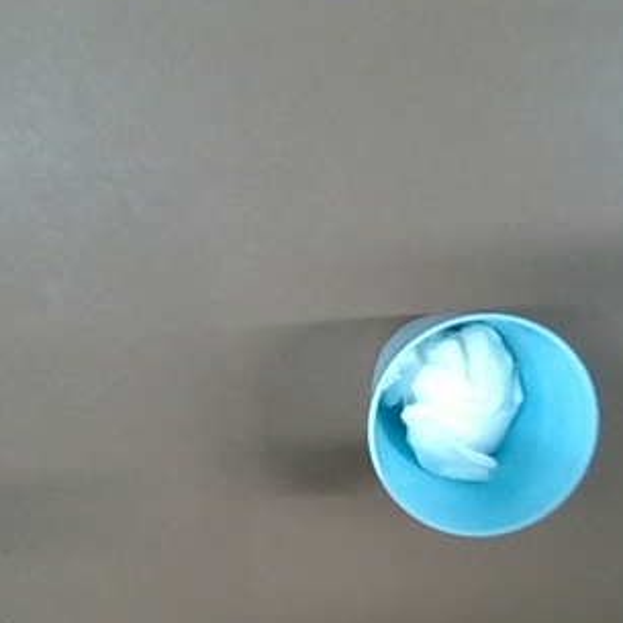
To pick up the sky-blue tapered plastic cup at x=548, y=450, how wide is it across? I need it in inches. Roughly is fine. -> 3
